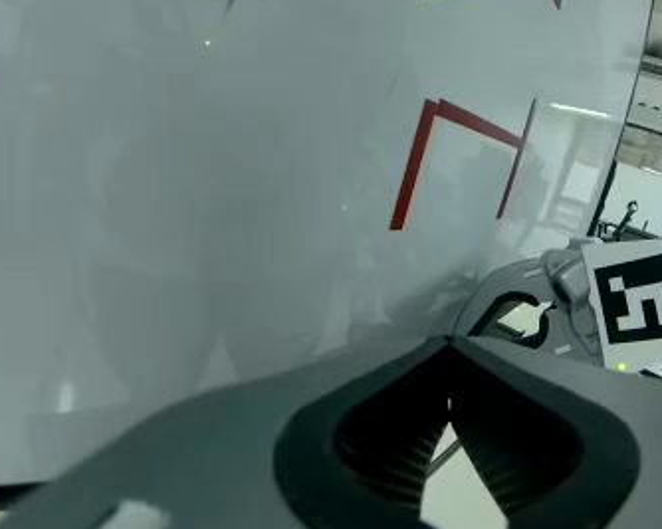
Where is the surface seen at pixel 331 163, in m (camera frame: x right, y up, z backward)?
(-0.001, 0.046, -0.135)

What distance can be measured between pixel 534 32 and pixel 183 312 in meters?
0.296

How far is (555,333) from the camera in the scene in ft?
0.613

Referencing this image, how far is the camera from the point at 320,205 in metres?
0.144

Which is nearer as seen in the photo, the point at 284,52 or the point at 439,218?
the point at 284,52

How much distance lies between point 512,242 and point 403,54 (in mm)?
263

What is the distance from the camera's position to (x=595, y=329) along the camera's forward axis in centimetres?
15.3

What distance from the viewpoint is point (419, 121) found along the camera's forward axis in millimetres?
147

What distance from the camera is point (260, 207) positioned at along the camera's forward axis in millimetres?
129

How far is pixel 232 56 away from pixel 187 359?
128 mm

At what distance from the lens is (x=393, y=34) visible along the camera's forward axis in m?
0.113

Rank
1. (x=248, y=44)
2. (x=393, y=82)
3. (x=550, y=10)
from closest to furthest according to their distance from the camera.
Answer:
1. (x=248, y=44)
2. (x=393, y=82)
3. (x=550, y=10)

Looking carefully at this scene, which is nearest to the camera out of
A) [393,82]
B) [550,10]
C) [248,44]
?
[248,44]

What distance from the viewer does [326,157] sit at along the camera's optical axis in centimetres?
13.2

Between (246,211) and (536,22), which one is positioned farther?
(536,22)

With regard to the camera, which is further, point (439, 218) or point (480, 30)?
point (439, 218)

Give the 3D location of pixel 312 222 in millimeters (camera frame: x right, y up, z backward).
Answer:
(-9, 19, -147)

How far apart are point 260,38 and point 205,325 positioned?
0.390 feet

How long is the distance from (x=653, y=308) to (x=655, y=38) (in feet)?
10.968

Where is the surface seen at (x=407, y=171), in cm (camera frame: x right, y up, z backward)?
(4.1, 5.3, -16.2)

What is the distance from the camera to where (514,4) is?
130 mm

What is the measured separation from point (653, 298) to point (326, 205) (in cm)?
19.4

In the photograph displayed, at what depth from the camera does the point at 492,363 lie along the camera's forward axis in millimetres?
84
